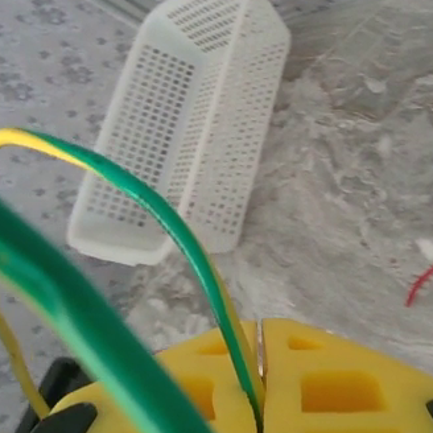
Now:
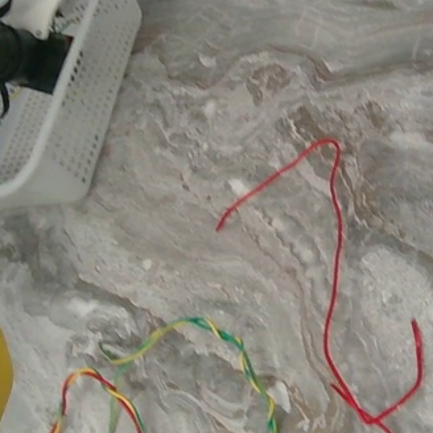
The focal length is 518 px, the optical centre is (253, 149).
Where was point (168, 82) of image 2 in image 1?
[332, 113]
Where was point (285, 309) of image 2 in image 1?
out of view
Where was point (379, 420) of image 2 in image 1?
out of view
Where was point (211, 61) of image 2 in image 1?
[381, 85]
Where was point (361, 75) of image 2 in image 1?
out of view
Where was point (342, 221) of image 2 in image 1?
out of view
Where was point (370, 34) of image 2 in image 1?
out of view
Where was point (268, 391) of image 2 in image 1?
out of view
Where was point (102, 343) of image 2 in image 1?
hidden
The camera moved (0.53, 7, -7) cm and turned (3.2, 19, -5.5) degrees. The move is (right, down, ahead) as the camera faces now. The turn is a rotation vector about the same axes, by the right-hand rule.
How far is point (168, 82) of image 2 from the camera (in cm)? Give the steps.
Same point in image 1: (332, 113)
Lens distortion: small
Without the rotation = (332, 113) rotated by (-3.2, -19, 5.5) degrees = (161, 142)
Shift in y = 142 − 82 = 60 px
Pixels from centre = 142 − 149 = -7 px
Depth = (focal length × move down − pixels from centre × move ahead) / shift = (518 × 7 − (-7) × (-7)) / 60 = (3626 − 49) / 60 = 3577 / 60 = 59.6 cm
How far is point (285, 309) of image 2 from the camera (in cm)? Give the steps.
Same point in image 1: out of view, so can't triangulate
Depth by eye ≈ 39.8 cm
